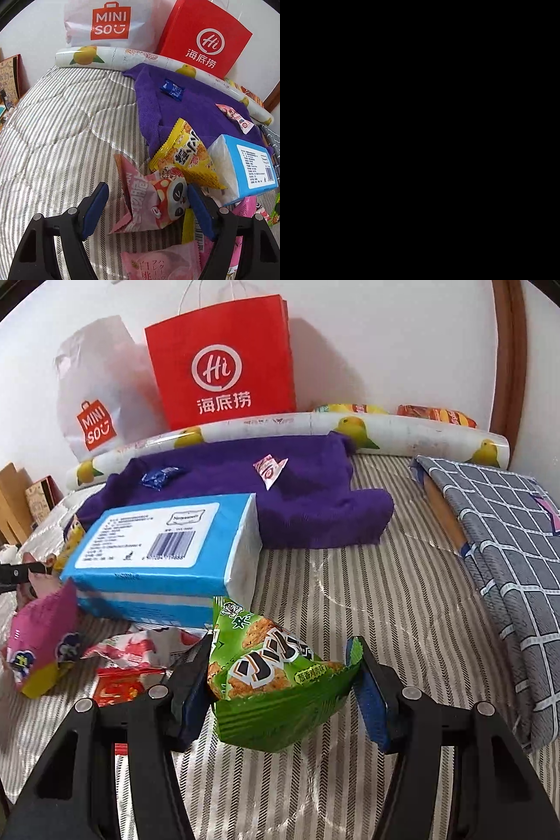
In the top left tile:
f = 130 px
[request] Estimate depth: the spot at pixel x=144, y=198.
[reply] ~9.4 centimeters
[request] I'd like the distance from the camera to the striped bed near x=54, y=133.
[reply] ~15.8 centimeters
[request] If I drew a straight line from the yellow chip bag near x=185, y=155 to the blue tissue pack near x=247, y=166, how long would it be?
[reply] ~9.3 centimeters
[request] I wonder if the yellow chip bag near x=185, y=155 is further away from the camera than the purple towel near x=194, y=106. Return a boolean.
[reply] False
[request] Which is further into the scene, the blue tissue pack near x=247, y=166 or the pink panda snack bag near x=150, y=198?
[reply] The blue tissue pack
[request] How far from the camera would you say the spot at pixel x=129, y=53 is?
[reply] ~25.2 centimeters
